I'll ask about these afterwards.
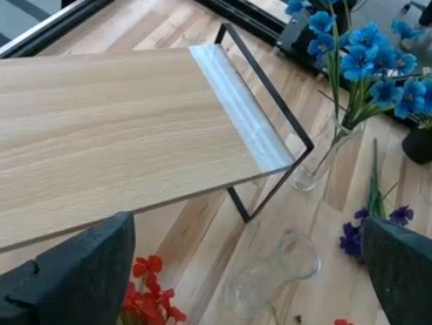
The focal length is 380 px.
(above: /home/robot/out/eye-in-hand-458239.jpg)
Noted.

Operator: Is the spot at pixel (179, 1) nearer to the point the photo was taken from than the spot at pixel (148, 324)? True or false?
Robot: false
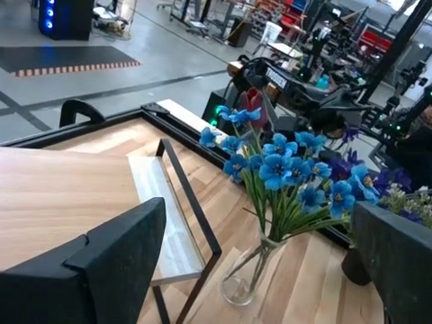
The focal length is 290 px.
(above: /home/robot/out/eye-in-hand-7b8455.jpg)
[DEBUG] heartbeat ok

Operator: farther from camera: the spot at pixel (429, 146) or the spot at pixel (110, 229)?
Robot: the spot at pixel (429, 146)
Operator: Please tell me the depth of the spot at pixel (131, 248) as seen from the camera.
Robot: 81 mm
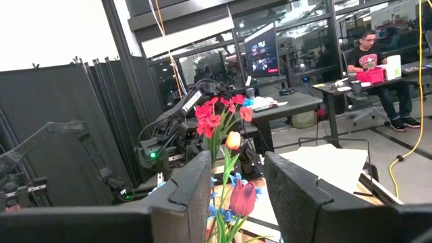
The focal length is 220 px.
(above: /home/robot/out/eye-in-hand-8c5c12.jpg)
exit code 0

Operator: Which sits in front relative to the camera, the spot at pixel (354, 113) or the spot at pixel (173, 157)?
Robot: the spot at pixel (173, 157)
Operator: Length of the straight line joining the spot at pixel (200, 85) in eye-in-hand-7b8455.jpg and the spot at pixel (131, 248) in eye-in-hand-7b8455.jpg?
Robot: 3651 mm
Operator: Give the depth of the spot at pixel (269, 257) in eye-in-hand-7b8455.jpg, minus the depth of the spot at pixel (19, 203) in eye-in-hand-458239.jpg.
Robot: 118 mm
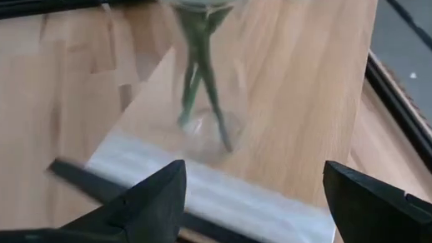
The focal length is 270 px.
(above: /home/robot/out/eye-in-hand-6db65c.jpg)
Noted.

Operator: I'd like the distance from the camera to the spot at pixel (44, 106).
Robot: 432 mm
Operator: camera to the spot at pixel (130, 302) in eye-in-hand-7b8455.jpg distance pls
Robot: 82 mm
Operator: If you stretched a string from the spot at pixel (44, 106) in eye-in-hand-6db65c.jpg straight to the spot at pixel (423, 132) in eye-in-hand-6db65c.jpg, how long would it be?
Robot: 574 mm
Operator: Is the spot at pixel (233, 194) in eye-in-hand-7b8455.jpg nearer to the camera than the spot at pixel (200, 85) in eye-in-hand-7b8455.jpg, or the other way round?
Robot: the spot at pixel (233, 194) in eye-in-hand-7b8455.jpg
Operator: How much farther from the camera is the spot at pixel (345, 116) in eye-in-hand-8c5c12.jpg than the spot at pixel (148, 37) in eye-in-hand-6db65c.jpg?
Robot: 2893 mm
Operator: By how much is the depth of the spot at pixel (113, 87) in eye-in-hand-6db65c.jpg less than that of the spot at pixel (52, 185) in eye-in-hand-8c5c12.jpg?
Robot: 1558 mm
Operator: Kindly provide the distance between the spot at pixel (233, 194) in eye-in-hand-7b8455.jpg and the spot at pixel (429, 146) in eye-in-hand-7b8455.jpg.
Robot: 2855 mm
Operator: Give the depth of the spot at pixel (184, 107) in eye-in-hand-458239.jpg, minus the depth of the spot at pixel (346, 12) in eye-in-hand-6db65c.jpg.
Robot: 106 mm
